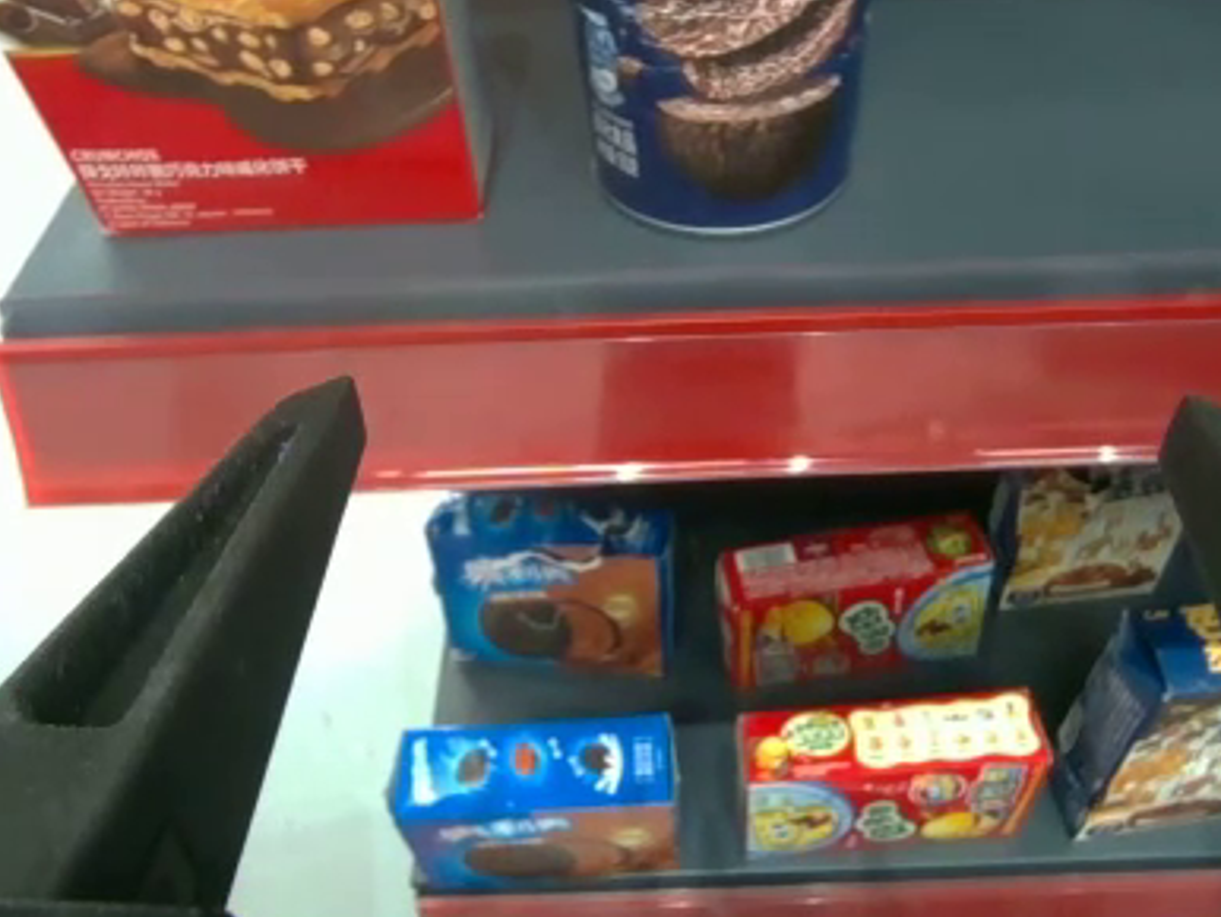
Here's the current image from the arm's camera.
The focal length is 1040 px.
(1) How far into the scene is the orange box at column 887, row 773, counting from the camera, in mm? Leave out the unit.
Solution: 458
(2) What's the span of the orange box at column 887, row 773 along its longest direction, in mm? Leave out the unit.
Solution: 137
